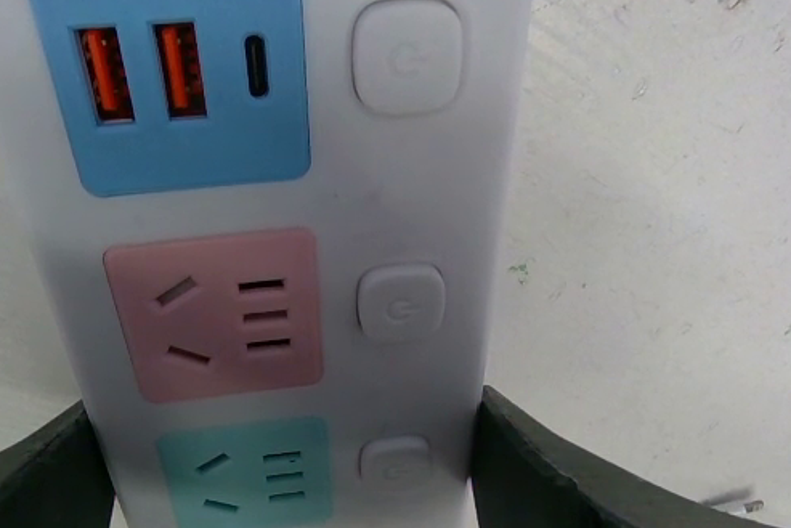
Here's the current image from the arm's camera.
(1) Is the horizontal gap from the socket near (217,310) to the right edge bigger than half the image width? Answer in JSON.
Solution: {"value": "yes"}
(2) Laying a cloth over one half of the frame, left or right, which half leaves the socket uncovered? Answer in JSON.
Solution: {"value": "right"}
